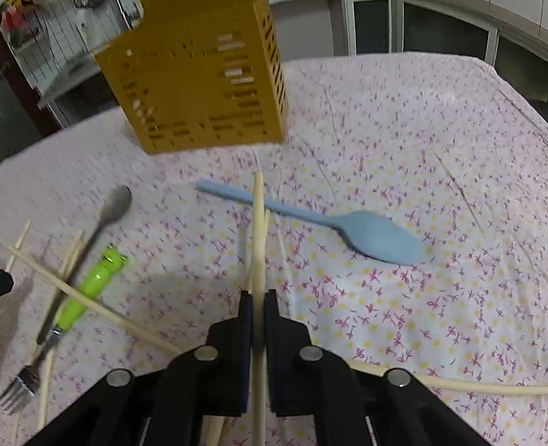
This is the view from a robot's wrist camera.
| which nearer the spot at <182, 187> or the spot at <282, 410> | The spot at <282, 410>. |
| the spot at <412, 418> camera depth | 0.051 m. |
| distance from the spot at <272, 144> to the spot at <182, 187> | 0.089 m. |
| farther from viewpoint the spot at <164, 363> vs the spot at <137, 257> | The spot at <137, 257>. |
| estimated 3D distance, the spot at <412, 418> to the spot at <137, 257> | 0.205 m. |
